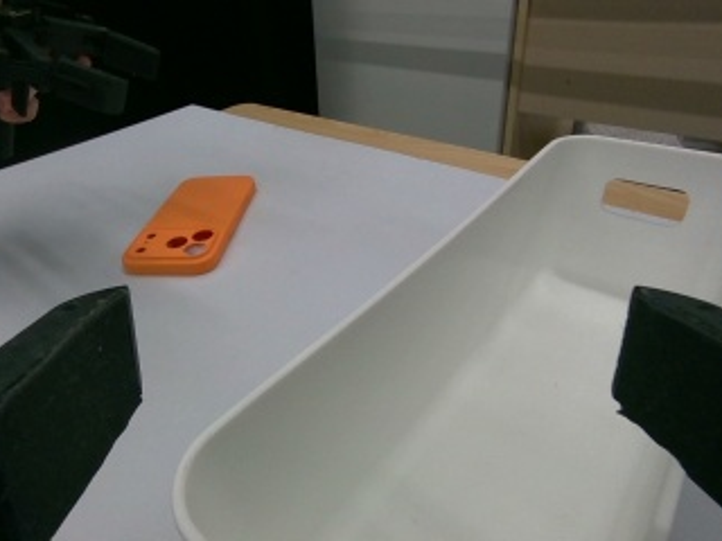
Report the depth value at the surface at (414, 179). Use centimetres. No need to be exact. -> 46 centimetres.
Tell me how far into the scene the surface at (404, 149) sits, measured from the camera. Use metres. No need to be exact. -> 0.58 metres.
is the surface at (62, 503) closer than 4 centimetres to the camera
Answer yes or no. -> No.
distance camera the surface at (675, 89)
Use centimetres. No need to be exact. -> 123 centimetres.
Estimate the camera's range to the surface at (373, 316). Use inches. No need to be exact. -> 7 inches.
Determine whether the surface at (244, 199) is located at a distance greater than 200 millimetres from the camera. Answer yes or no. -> Yes.
